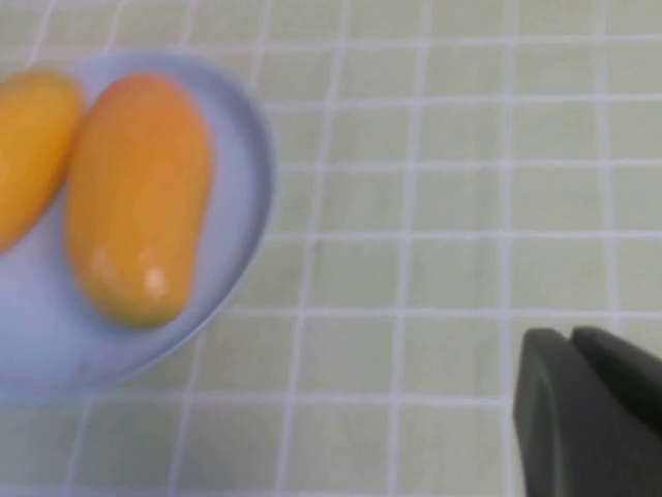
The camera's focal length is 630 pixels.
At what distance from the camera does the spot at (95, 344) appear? 313 mm.
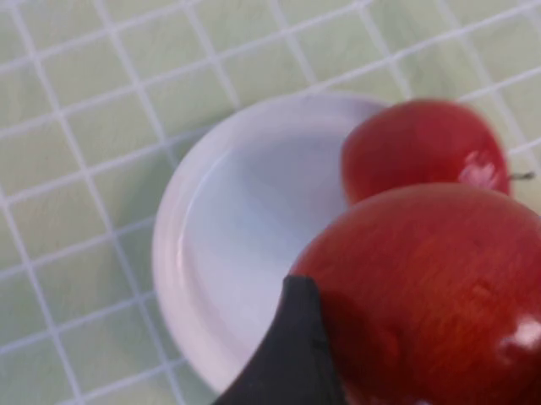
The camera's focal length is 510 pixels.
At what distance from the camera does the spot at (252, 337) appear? 277 mm.
